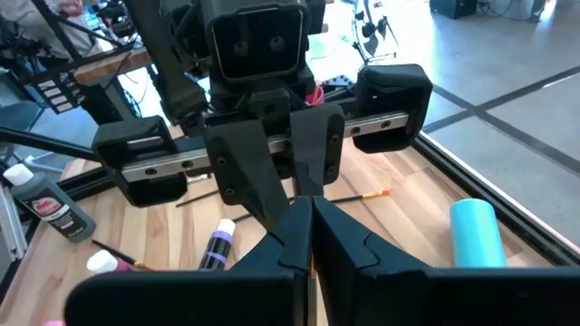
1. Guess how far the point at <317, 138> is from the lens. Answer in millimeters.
Approx. 148 millimeters.
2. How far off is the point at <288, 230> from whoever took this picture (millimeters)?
Approx. 77 millimeters.
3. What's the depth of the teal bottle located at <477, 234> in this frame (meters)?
Approx. 0.329 meters.
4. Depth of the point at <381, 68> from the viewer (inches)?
Approx. 6.6 inches.
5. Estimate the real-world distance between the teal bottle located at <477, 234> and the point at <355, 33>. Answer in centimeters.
Approx. 225.6 centimeters.
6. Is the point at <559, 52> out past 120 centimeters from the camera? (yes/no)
Yes.
